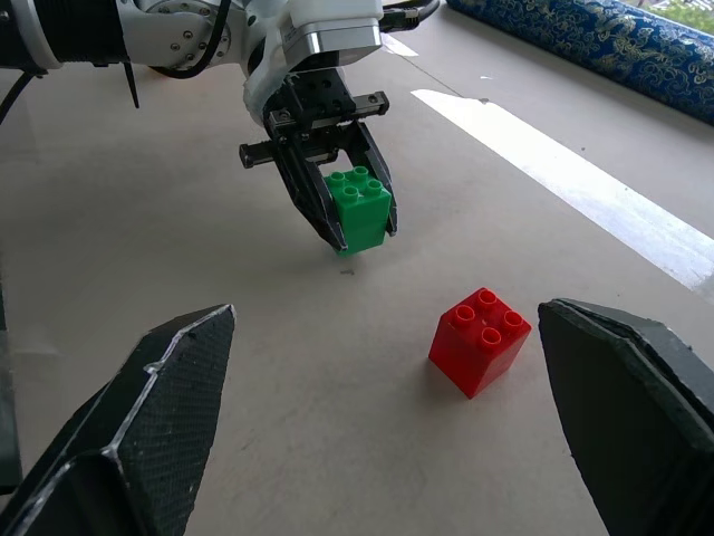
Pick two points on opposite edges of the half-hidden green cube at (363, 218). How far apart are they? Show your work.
Actual span: about 4.5 cm
Edge pixels: (355, 168), (368, 248)
Apparent span = sqrt((368 - 355)^2 + (248 - 168)^2) = 81 px
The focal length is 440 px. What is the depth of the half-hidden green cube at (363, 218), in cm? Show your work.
Depth = focal length * actual span / apparent span = 440 * 4.5 / 81 = 24.4 cm
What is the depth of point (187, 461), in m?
0.074
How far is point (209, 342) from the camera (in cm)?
8.5
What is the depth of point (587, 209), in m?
0.303
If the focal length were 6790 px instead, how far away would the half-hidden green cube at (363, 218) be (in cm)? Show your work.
Depth = focal length * actual span / apparent span = 6790 * 4.5 / 81 = 377.2 cm
